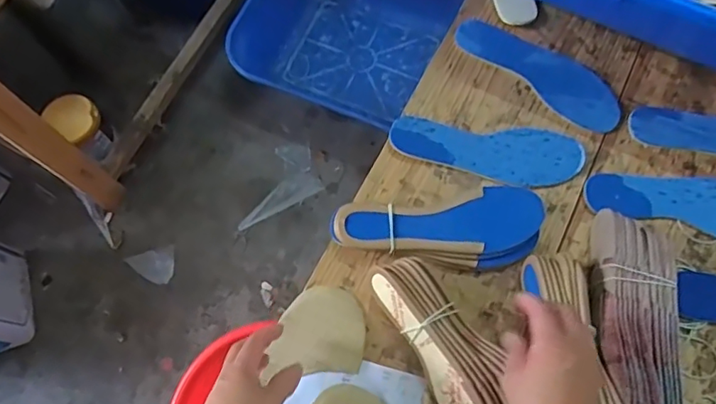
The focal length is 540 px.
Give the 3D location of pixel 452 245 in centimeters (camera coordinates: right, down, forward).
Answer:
(10.8, 4.9, 61.5)

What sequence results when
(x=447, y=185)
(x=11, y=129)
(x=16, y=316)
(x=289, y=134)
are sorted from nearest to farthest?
(x=447, y=185) → (x=11, y=129) → (x=16, y=316) → (x=289, y=134)

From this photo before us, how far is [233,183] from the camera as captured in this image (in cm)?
139.3

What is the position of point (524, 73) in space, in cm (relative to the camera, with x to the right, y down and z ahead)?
(22.0, -17.0, 71.7)

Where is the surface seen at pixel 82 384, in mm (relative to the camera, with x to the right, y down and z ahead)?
(-652, 432, 1284)

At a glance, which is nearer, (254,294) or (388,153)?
(388,153)

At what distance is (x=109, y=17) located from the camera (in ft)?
5.214

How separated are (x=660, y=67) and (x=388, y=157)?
1.256 ft

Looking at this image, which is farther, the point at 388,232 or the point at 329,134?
the point at 329,134

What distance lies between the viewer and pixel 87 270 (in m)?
1.373

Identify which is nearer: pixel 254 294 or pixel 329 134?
pixel 254 294

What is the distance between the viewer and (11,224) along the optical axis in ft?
4.710

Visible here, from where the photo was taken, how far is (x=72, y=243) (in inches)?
54.86

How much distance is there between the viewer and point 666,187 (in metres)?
0.656

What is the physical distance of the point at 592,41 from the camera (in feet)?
2.403

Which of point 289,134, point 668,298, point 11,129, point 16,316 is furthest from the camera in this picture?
point 289,134

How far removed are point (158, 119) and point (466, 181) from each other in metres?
1.002

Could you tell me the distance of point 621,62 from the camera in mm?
720

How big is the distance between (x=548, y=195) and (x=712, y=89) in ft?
0.878

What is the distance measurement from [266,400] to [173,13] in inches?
59.34

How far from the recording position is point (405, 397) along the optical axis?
1.894ft

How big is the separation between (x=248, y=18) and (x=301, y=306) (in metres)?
1.088

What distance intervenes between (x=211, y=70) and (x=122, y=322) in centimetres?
72.8
